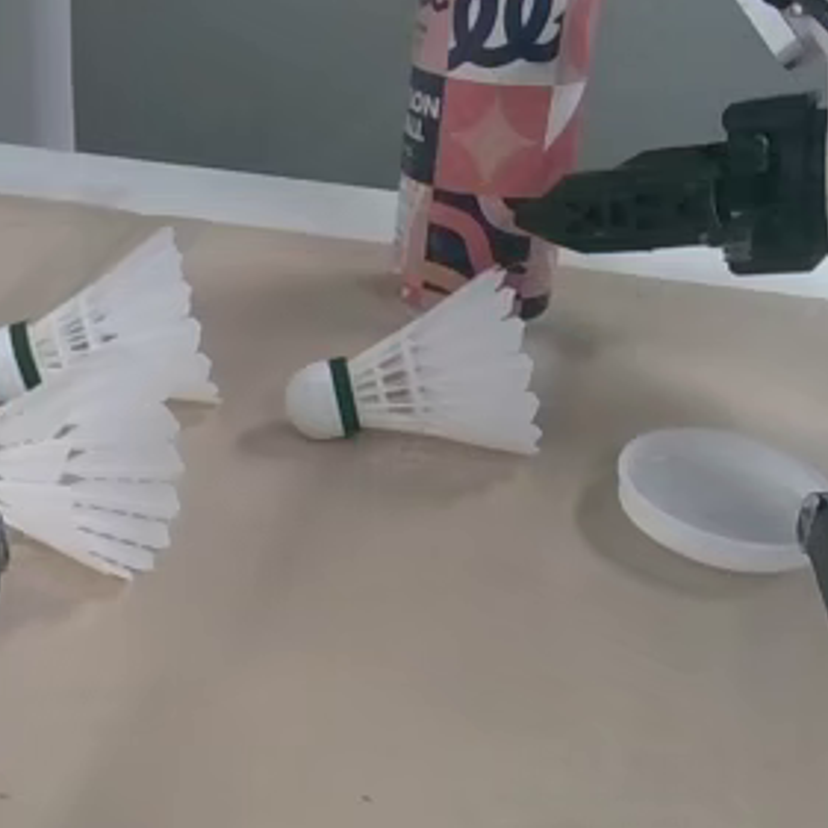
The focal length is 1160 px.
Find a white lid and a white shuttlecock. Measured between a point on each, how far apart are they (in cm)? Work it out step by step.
White lid: at (714, 496), depth ≈ 36.4 cm
White shuttlecock: at (446, 375), depth ≈ 38.2 cm
Difference across the image ≈ 9.2 cm
Depth difference = 38.2 − 36.4 = 1.8 cm
Straight-line distance = √(difference across the image² + depth difference²) = √(9.2² + 1.8²) = 9.4 cm
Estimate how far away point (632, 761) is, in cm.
27.1
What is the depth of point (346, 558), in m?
0.34
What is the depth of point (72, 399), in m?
0.33
